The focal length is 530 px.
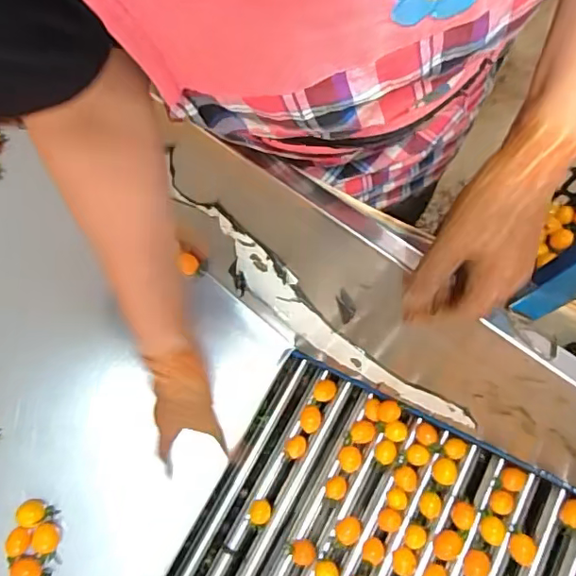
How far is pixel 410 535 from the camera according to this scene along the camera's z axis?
0.561 meters

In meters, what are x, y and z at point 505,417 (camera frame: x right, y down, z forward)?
(0.202, 0.120, 0.495)

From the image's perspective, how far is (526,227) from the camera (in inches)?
12.61

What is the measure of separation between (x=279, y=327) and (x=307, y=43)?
435 millimetres

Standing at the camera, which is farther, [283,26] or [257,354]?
[257,354]

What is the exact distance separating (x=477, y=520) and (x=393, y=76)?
47.6cm

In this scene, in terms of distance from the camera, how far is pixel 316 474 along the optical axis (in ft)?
2.037

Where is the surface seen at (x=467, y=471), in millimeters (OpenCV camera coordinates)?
(195, 199, 580)

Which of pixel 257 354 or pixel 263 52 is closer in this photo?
pixel 263 52

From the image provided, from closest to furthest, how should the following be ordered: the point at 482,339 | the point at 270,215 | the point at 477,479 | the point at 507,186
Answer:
the point at 507,186 → the point at 482,339 → the point at 270,215 → the point at 477,479

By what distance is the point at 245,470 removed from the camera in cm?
64.2

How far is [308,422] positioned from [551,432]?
10.40 inches

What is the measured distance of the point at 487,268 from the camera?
328 mm

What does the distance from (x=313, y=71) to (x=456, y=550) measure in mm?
504

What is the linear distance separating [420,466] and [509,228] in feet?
1.179

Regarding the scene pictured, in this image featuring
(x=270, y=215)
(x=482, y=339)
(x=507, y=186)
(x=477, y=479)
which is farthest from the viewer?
(x=477, y=479)

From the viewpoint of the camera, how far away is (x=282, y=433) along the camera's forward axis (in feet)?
2.147

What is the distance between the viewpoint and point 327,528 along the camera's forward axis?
0.588 meters

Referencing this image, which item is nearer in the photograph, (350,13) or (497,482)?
(350,13)

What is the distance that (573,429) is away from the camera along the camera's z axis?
0.461 meters

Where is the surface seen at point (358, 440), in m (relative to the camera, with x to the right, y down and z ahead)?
(0.081, 0.175, 0.614)

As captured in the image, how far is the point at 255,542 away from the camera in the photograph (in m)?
0.604

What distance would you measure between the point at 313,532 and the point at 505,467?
0.220 m
